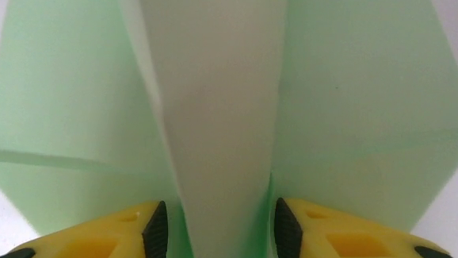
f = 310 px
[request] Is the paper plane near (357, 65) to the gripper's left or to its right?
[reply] right
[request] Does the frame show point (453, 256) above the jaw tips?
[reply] no
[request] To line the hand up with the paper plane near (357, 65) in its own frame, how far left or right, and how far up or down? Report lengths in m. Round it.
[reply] 0.04 right and 0.04 up
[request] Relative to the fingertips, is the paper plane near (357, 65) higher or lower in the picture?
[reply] higher
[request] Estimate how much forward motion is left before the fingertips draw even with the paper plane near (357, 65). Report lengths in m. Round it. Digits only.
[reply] 0.02
